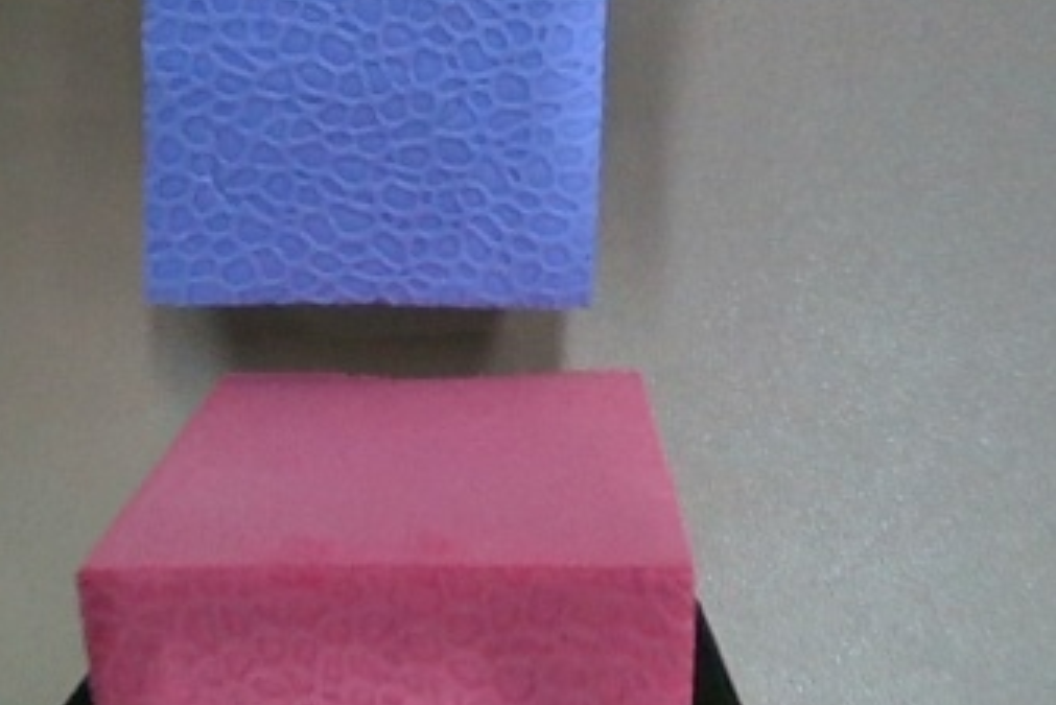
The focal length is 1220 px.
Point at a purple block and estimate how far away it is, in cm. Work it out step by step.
Pixel: (371, 23)
Edges: (146, 73), (600, 78)
Apparent span = √((600 − 146)² + (78 − 73)²) = 454 px
Actual span ≈ 5.7 cm
Distance = focal length × actual span ÷ apparent span = 1220 × 5.7 ÷ 454 = 15.3 cm
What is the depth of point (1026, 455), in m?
0.23
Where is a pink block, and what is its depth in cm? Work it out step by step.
Pixel: (390, 609)
Edges: (92, 664), (690, 664)
Apparent span = 690 − 92 = 598 px
Actual span ≈ 5.8 cm
Distance = focal length × actual span ÷ apparent span = 1220 × 5.8 ÷ 598 = 11.8 cm
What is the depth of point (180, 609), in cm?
11.3
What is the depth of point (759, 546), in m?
0.23
